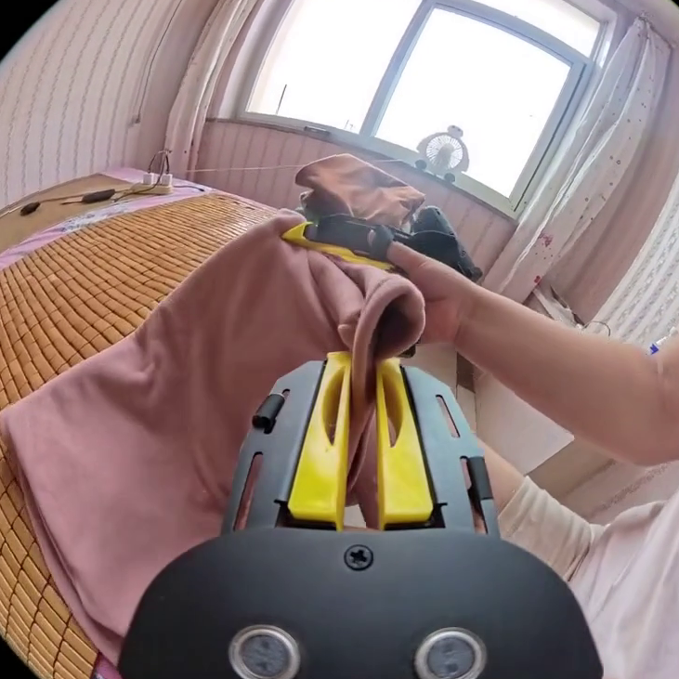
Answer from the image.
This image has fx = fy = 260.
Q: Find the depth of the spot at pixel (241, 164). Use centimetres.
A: The depth is 143.8 centimetres.
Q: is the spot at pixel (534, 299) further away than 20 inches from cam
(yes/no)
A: Yes.
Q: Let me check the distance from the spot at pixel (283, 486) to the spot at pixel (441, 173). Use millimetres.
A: I get 1529 millimetres.
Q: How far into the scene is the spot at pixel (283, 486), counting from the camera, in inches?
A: Its depth is about 2.5 inches.
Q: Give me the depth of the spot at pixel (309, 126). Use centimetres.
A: 125.2 centimetres, roughly.
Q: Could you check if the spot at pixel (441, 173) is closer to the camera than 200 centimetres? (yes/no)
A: Yes.
